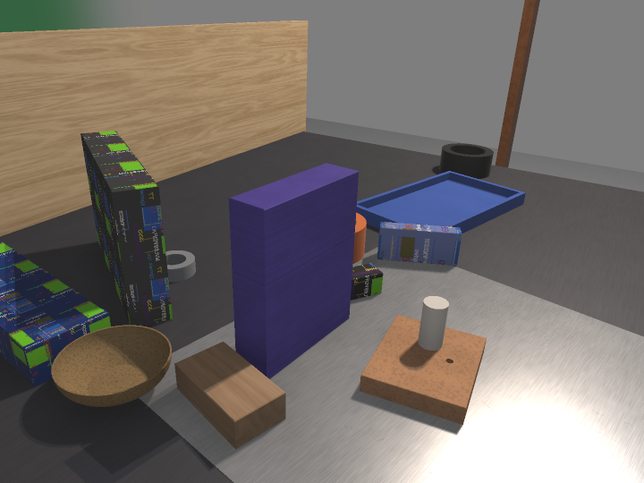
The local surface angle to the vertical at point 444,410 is 0 deg.
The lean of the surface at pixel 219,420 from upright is 0 deg.
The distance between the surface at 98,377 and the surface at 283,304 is 19.0 cm.
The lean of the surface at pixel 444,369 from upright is 90 deg.
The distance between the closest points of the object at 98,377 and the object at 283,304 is 6.0 cm.
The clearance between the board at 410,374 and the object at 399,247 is 16.9 cm.
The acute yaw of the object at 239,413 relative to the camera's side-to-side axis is 47 deg.
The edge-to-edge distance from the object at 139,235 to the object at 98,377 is 4.1 cm.
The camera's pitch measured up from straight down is 65 deg.
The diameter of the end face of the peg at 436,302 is 2.5 cm.
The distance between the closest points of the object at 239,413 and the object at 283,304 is 1.0 cm.
